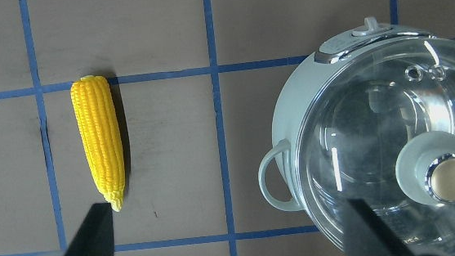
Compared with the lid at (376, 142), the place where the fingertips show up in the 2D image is lower.
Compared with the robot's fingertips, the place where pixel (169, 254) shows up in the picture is lower.
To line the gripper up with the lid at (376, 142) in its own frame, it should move 20 centimetres right and 5 centimetres down.
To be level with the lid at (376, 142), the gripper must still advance 28 centimetres.
